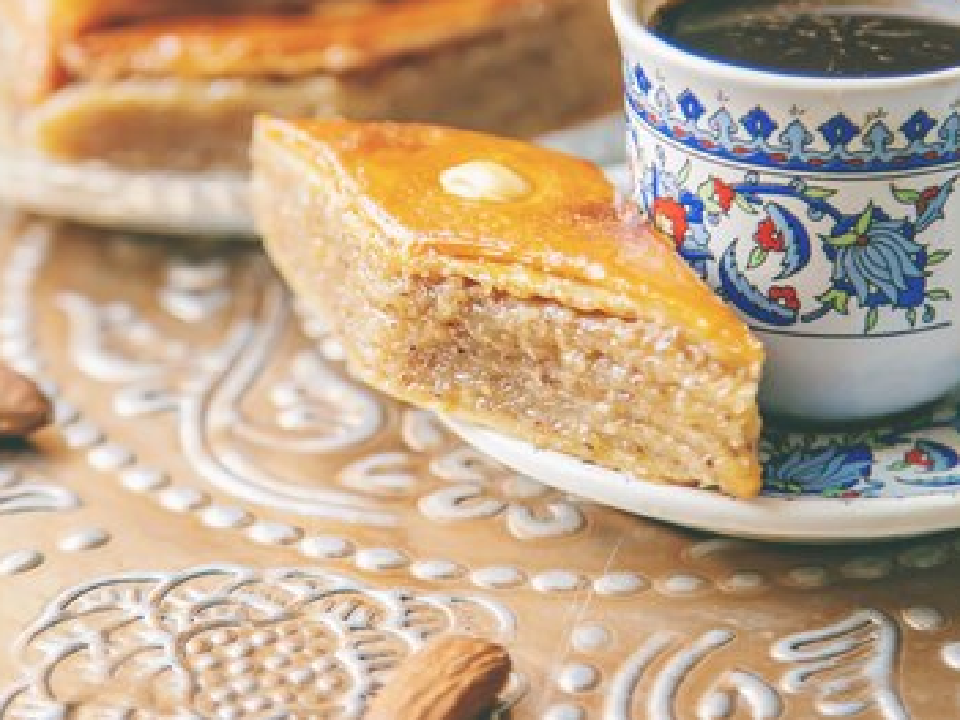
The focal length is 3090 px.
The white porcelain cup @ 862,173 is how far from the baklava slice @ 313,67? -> approximately 11 centimeters
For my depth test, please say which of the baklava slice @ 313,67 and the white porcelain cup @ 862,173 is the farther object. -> the baklava slice
